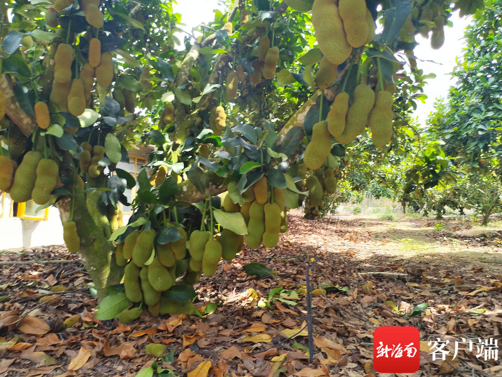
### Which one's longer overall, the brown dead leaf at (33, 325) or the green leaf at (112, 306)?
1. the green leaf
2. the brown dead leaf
1

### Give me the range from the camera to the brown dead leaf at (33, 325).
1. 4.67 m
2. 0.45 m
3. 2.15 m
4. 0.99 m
3

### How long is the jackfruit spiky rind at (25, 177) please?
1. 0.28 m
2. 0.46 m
1

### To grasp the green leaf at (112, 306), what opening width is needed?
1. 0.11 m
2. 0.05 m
1

